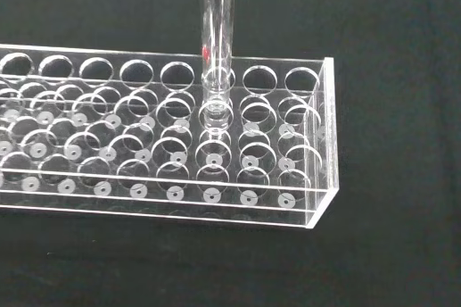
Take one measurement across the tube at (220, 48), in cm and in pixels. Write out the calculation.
Actual size: about 1.6 cm
Endpoints: (201, 48), (231, 48)
Size in the image = 231 - 201 = 30 px
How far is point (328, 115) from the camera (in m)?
0.297
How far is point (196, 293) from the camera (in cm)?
33.1
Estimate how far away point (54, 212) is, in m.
0.356
